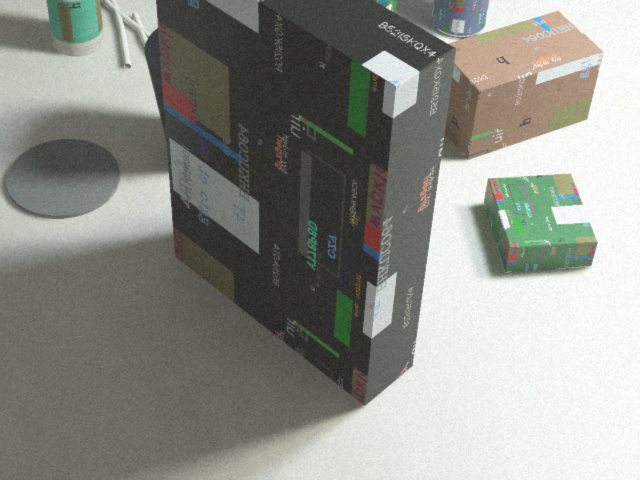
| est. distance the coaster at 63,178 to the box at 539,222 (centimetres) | 39.4 |
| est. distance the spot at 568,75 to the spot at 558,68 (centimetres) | 1.7 |
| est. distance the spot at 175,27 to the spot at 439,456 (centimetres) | 34.3 |
